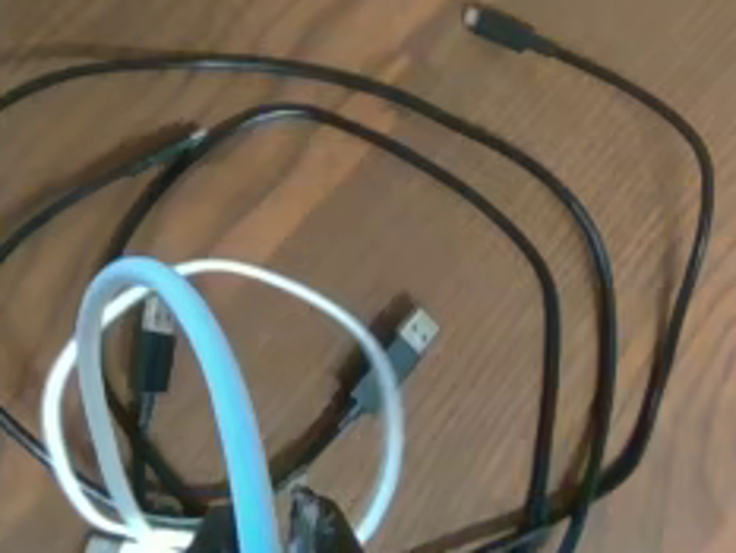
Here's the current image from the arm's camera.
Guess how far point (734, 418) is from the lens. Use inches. 15.2
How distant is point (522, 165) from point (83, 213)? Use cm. 16.5
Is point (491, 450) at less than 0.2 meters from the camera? no
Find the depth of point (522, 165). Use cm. 39.4
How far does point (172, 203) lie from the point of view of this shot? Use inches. 14.6
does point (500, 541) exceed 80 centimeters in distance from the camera no
